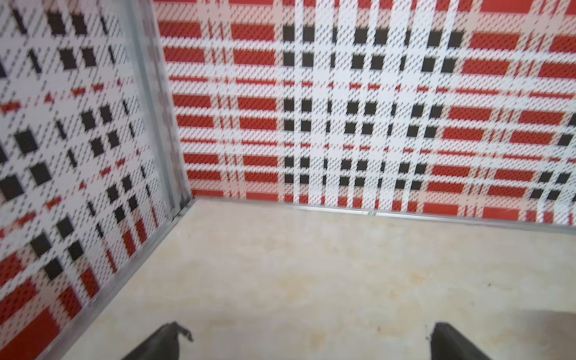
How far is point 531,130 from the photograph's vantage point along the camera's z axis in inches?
16.56

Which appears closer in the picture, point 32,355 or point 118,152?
point 32,355

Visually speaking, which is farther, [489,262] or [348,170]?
[348,170]

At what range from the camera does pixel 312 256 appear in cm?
37.8

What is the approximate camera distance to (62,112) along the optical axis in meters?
0.323

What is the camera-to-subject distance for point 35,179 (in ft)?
0.983

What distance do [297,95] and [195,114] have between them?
18.9 centimetres

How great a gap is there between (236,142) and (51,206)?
0.889 ft

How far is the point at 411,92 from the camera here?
16.70 inches

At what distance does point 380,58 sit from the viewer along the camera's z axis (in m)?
0.410

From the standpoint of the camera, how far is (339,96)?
44.1 cm

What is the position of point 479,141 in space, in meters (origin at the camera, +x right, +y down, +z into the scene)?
(0.332, -0.063, 0.441)

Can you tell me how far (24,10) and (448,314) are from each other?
1.766ft

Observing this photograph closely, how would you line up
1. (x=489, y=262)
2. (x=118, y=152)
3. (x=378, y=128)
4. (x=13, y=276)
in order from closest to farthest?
(x=13, y=276)
(x=489, y=262)
(x=118, y=152)
(x=378, y=128)

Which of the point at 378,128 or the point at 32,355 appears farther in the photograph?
the point at 378,128

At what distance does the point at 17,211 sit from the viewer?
284 millimetres

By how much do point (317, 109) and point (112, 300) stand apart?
1.268 ft

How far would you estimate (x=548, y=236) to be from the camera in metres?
0.404

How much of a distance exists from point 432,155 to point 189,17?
456 millimetres

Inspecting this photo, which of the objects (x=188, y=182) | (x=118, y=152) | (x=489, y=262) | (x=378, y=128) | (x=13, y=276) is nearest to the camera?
(x=13, y=276)

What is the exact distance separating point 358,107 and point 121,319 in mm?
430

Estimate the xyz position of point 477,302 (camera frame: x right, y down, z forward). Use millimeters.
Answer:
(228, 138, 299)

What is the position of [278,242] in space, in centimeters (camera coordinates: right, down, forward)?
(-1.3, 9.2, 40.8)
